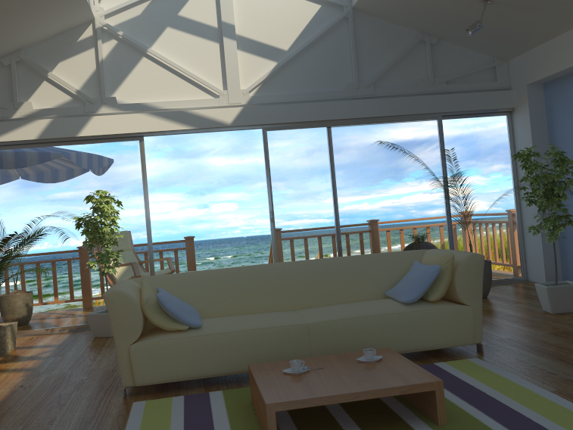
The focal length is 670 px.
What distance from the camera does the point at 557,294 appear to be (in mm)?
5485

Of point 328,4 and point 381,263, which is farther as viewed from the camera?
point 328,4

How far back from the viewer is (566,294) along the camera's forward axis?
5485 mm

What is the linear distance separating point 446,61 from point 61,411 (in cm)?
568

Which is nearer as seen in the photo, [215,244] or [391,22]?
[391,22]

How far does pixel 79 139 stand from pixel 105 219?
109 cm

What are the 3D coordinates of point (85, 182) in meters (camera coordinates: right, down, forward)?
(-2.11, -0.34, 7.07)

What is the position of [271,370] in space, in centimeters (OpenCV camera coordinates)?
(-8, 80, 349)

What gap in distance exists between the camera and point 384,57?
7546mm

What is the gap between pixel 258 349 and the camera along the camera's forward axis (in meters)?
4.10

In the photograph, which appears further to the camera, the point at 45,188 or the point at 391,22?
the point at 391,22

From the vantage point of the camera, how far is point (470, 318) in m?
4.32

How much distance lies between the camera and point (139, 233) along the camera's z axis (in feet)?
23.4

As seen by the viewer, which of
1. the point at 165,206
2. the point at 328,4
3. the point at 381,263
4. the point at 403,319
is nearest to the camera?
the point at 403,319

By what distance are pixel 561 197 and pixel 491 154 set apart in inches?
93.6

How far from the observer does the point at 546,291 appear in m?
5.50

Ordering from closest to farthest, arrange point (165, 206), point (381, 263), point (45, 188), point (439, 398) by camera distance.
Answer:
1. point (439, 398)
2. point (381, 263)
3. point (45, 188)
4. point (165, 206)

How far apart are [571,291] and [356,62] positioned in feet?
11.3

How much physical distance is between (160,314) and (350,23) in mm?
4543

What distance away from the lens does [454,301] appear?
4573 mm

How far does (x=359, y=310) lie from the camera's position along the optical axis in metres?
4.32

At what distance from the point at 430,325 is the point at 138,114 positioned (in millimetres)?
4102

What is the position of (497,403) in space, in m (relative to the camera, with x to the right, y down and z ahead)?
(1.01, 0.91, 3.25)
